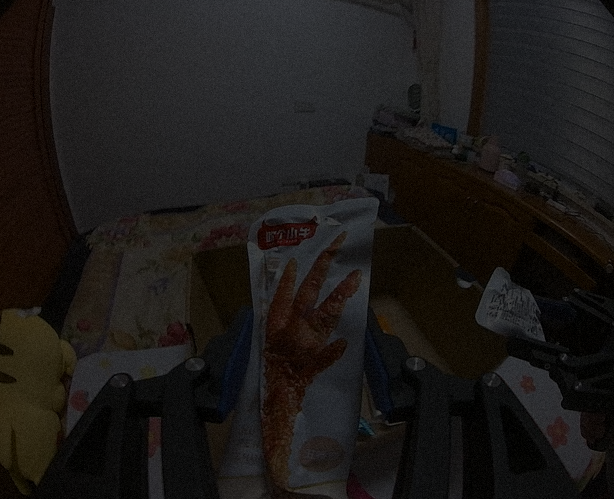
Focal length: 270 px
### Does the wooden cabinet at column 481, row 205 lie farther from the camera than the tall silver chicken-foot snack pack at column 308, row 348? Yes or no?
yes

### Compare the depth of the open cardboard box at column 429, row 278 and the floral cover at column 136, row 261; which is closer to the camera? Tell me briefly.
The nearer one is the open cardboard box.

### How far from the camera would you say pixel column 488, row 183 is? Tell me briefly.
Depth: 116.0 cm.

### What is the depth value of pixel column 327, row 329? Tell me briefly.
Maybe 9.4 cm.

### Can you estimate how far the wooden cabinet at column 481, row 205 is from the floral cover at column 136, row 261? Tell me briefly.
Straight line: 167.6 cm.

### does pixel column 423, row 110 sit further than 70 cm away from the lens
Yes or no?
yes

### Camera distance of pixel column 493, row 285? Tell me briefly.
The camera is 16.6 cm from pixel column 493, row 285.

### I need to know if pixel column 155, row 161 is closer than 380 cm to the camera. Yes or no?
yes

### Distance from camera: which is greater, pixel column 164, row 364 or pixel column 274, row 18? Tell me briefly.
Pixel column 274, row 18 is farther.

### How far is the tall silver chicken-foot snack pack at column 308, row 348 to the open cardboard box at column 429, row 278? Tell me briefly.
That's roughly 30.0 cm.

